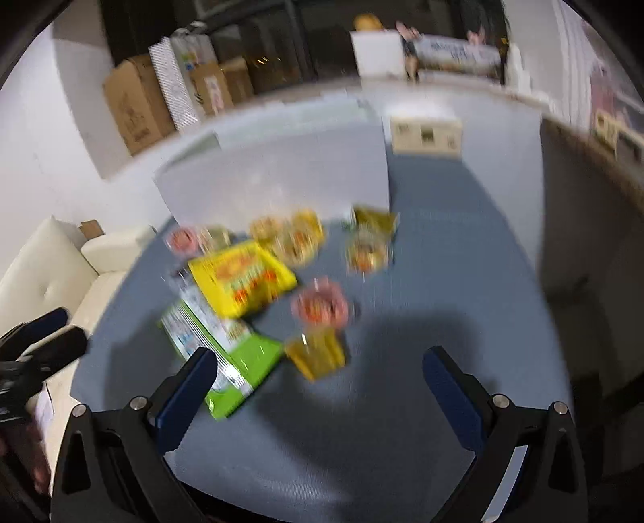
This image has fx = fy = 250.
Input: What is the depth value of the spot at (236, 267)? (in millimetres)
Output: 247 millimetres
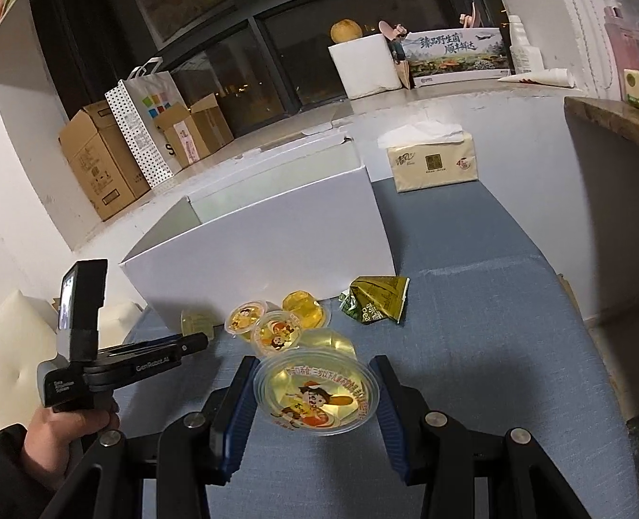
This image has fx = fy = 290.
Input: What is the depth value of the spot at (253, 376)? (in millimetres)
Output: 102 millimetres
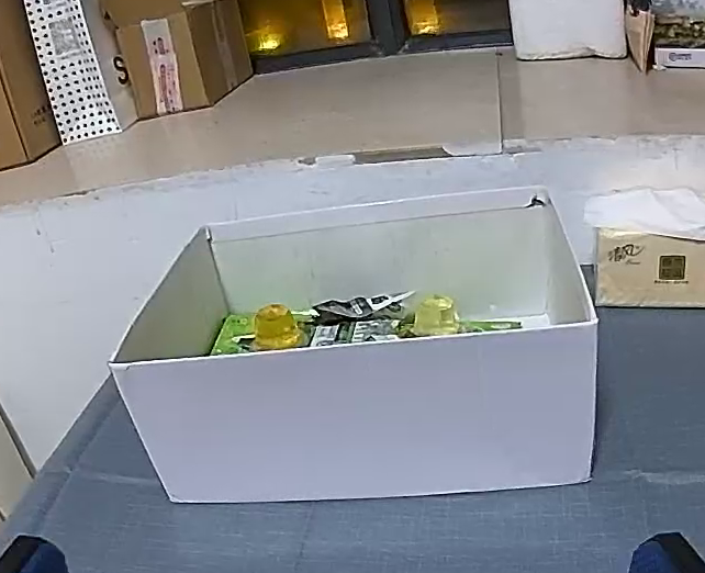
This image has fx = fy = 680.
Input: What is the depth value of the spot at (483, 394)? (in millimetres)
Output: 364 millimetres
